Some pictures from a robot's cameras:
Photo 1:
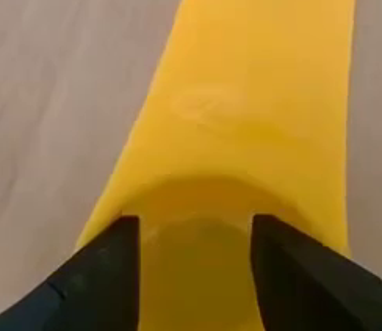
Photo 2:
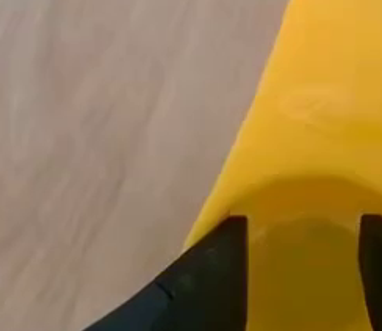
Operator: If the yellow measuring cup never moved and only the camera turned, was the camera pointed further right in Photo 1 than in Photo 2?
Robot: Yes.
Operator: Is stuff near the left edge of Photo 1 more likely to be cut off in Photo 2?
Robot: No.
